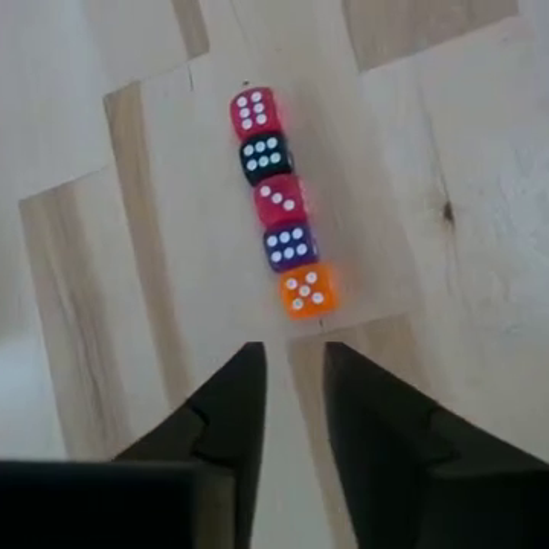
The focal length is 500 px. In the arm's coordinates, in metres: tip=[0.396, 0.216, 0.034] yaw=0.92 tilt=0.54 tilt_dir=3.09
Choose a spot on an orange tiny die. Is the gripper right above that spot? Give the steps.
Orange tiny die: pixel (305, 288)
Spot straight below the gripper: (332, 350)
Offset right in the picture ~ -0.005 m
Offset up in the picture ~ 0.018 m
Picture right, in the arm's axes = (cos(yaw), sin(yaw)) = (cos(0.92), sin(0.92)) = (0.606, 0.796)
Picture up, in the arm's axes = (-sin(yaw), cos(yaw)) = (-0.796, 0.606)
Move = offset right * picture right + offset up * picture up = -0.005 * (0.606, 0.796) + 0.018 * (-0.796, 0.606) = (-0.017, 0.007) m
New position = tip + move = (0.396, 0.216) + (-0.017, 0.007) = (0.379, 0.223) m
Distance to move = sqrt((-0.017)**2 + 0.007**2) = 0.018 m
Lined up (within 0.02 m)? 0.018 < 0.02, so yes
